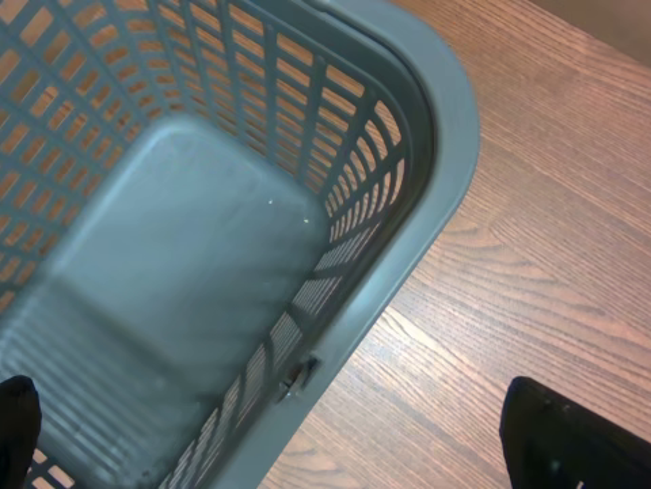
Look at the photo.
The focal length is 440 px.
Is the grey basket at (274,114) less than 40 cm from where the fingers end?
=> Yes.
